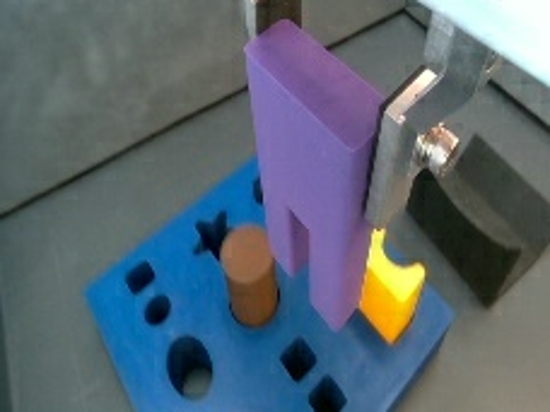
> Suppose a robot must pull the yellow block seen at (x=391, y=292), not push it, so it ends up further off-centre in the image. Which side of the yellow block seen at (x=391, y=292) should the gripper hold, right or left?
right
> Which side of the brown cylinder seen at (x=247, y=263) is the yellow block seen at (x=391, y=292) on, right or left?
right
